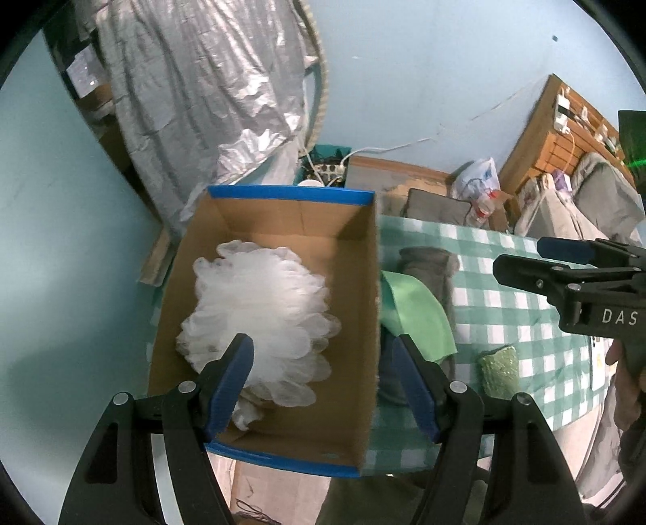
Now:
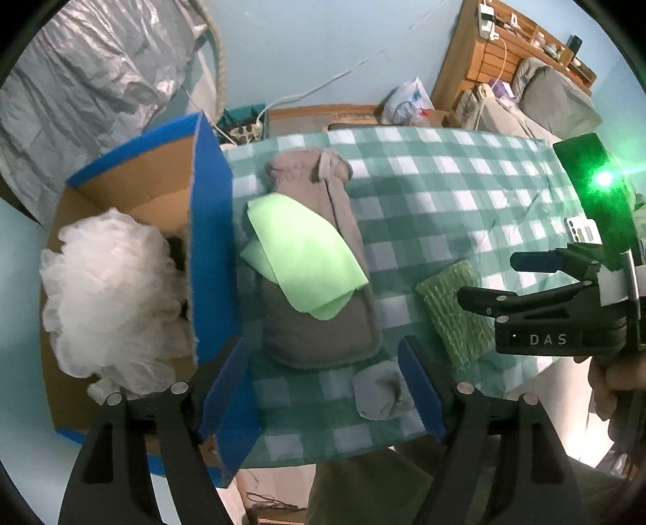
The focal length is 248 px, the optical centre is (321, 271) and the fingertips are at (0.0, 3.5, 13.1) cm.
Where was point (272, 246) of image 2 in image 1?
[405, 315]
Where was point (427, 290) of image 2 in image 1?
[485, 363]
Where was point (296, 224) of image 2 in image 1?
[423, 303]
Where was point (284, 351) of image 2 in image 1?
[392, 389]
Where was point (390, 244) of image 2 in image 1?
[468, 326]
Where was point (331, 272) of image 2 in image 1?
[437, 341]
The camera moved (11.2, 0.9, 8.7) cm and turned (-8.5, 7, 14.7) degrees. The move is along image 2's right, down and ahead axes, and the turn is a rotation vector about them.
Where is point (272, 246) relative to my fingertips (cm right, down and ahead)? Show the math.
In image 1: (405, 315)
Lens distortion: too large to triangulate
Estimated depth ≈ 20.7 cm
Right of the camera = (x - centre x) * depth / focal length = (272 - 321) * 20.7 / 248 = -4.1 cm
Down from the camera = (y - centre y) * depth / focal length = (246 - 271) * 20.7 / 248 = -2.1 cm
From the fingertips = (right, down, depth) - fingertips = (-4.1, -2.1, 20.7) - (0.0, 3.5, 13.1) = (-4.1, -5.6, 7.6) cm
If I closed now, would that point be between the fingertips? no
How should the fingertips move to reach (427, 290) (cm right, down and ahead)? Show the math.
In image 1: (485, 363)
Lens distortion: too large to triangulate
Estimated depth ≈ 23.0 cm
Right of the camera ≈ 10.5 cm
Down from the camera ≈ 1.9 cm
From the fingertips = (right, down, depth) - fingertips = (10.5, 1.9, 23.0) - (0.0, 3.5, 13.1) = (10.5, -1.6, 9.9) cm
If I closed now, would that point be between the fingertips? no
